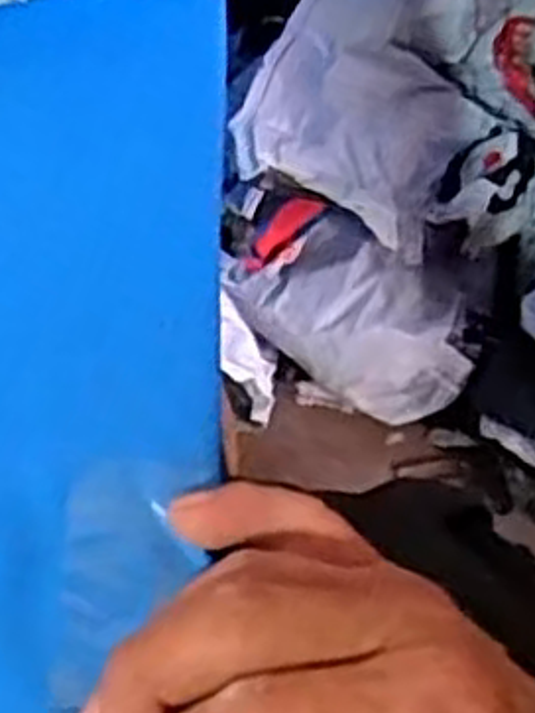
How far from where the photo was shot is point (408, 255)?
3.186 feet

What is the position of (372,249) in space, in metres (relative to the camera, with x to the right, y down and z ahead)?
(0.085, -0.088, 0.987)

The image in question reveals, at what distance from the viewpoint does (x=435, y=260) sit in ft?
3.274

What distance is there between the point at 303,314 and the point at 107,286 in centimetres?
59.8

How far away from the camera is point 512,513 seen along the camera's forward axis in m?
1.016

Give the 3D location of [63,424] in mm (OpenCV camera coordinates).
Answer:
(-64, 21, 376)

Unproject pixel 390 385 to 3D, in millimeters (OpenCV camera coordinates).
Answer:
(101, 22, 1029)

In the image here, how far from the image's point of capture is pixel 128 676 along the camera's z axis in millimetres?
300

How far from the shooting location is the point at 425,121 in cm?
94.1

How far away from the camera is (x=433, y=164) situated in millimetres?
953

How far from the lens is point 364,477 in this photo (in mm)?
1041

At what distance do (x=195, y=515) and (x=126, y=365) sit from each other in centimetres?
6.6

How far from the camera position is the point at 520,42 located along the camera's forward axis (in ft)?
3.302

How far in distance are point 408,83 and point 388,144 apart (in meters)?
0.050

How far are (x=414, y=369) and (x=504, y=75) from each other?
254 millimetres

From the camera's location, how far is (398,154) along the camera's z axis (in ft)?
3.087
